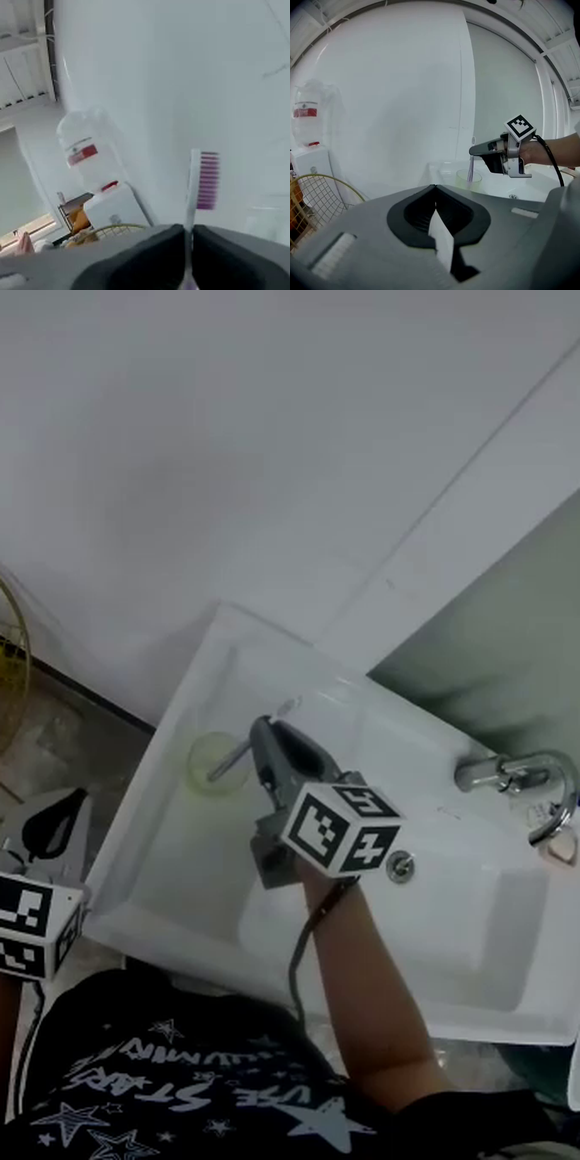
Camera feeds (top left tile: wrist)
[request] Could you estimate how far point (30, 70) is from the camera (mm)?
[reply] 2759 mm
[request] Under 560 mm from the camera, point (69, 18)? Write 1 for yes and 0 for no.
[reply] 0
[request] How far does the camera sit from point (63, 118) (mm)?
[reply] 1034 mm
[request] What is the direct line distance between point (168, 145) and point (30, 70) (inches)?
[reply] 127.6 in
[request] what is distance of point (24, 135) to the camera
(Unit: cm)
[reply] 353.8 cm
